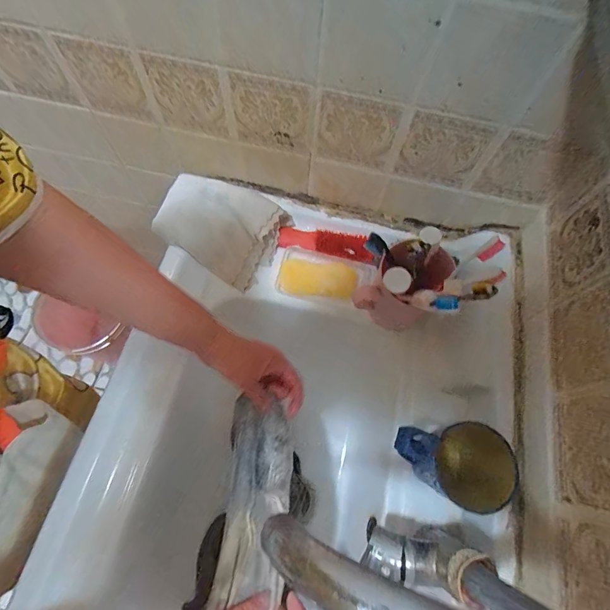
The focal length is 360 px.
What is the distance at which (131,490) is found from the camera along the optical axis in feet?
1.44

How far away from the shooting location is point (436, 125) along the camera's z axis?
38.7 cm

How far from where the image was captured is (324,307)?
0.51 metres

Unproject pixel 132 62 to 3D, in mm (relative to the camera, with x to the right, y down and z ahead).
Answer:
(-193, -273, 406)

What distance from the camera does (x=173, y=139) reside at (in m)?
0.49

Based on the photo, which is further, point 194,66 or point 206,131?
point 206,131

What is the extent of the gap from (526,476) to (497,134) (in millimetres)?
360

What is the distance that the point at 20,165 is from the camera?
0.28 m

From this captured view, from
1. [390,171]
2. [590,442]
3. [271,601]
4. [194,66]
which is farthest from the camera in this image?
[390,171]

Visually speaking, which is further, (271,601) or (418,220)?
(418,220)

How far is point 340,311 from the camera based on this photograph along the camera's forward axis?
1.661 ft

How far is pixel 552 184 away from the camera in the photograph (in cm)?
41.9

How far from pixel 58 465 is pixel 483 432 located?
0.52 metres

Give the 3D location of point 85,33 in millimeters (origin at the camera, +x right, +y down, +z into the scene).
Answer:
(-233, -289, 384)

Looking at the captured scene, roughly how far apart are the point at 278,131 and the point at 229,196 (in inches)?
4.49

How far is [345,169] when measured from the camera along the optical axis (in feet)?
1.57

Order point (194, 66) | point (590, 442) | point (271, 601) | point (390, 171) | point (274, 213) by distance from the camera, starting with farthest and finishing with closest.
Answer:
point (274, 213) > point (390, 171) > point (194, 66) > point (271, 601) > point (590, 442)

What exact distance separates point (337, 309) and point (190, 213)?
0.809 feet

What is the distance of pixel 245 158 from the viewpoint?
19.61 inches

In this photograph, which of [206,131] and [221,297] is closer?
[206,131]

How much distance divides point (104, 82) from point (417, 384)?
21.73 inches

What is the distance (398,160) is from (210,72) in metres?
0.24

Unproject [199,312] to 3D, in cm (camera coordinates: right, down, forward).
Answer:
(-11.9, 0.8, 40.7)
